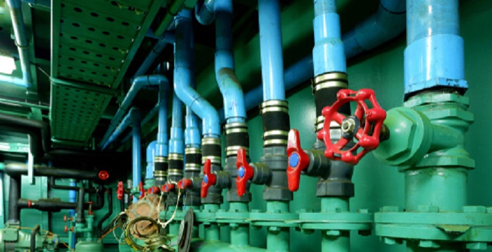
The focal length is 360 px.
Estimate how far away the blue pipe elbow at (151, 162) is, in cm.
325.6
